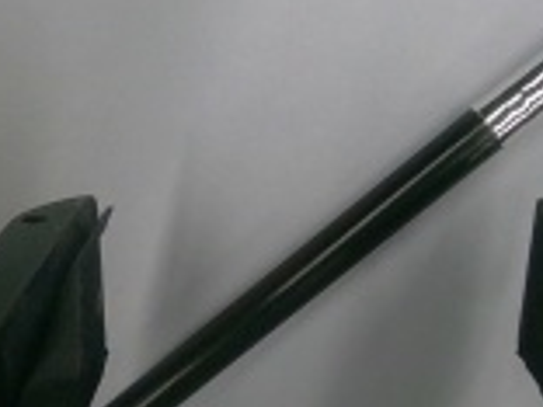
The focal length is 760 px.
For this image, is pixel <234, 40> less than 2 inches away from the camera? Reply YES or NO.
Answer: NO
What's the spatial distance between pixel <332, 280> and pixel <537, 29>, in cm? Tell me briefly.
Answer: The actual distance between pixel <332, 280> and pixel <537, 29> is close to 4.8 centimetres.
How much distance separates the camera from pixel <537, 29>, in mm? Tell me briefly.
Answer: Pixel <537, 29> lies at roughly 113 millimetres from the camera.
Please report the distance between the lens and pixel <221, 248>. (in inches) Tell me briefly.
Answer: In camera coordinates, pixel <221, 248> has a depth of 4.7 inches.
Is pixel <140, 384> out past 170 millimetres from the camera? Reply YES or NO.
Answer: NO
